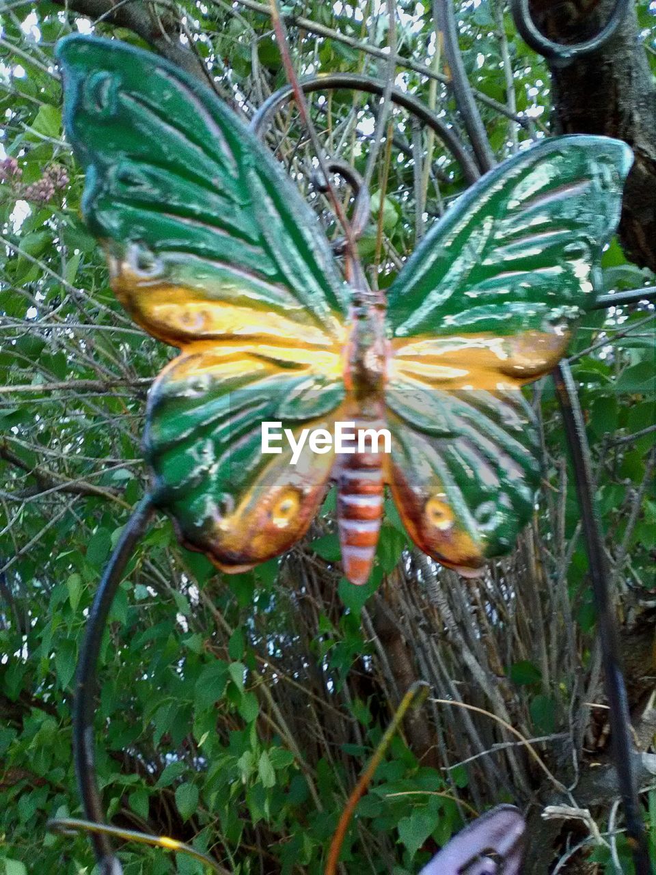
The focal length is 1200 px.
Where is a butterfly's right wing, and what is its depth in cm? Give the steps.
Position in the image: (211, 293)
Opposite edges: (137, 48), (285, 547)
Size in pixels = √((285 - 137)² + (547 - 48)²) = 520 px
Physical size ≈ 16.8 cm
Distance = focal length · physical size / size in pixels = 1200 · 16.8 / 520 = 38.8 cm
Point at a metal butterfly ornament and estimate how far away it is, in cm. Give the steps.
Position in the image: (329, 328)
Opposite edges: (66, 131), (534, 442)
Size in pixels = √((534 - 66)² + (442 - 131)²) = 562 px
Physical size ≈ 18.6 cm
Distance = focal length · physical size / size in pixels = 1200 · 18.6 / 562 = 39.7 cm
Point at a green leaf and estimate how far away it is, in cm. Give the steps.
Position in the image: (65, 662)
Opposite edges: (63, 689), (66, 639)
Size in pixels = √((66 - 63)² + (689 - 639)²) = 50 px
Physical size ≈ 2.8 cm
Distance = focal length · physical size / size in pixels = 1200 · 2.8 / 50 = 67.2 cm
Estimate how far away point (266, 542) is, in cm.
39.4
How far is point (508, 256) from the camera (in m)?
0.426
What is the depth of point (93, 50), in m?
0.373
